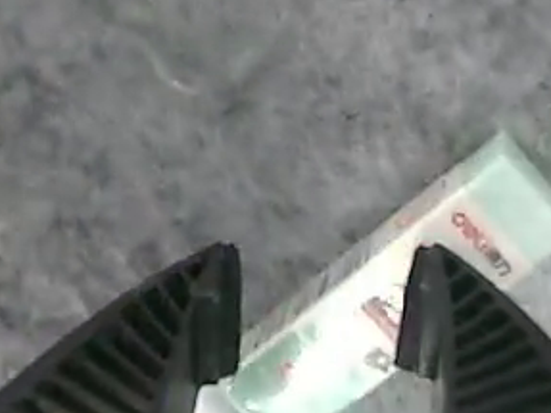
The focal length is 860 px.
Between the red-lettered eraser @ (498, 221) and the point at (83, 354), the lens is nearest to the point at (83, 354).
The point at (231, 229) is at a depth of 153 millimeters.
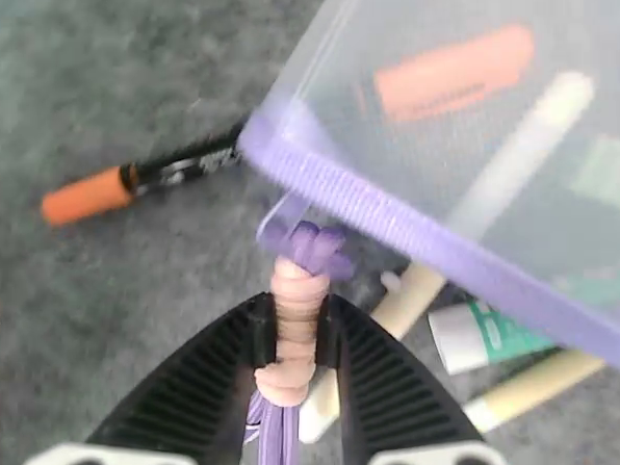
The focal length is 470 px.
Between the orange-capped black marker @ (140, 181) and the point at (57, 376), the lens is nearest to the orange-capped black marker @ (140, 181).
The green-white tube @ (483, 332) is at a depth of 139 millimeters.
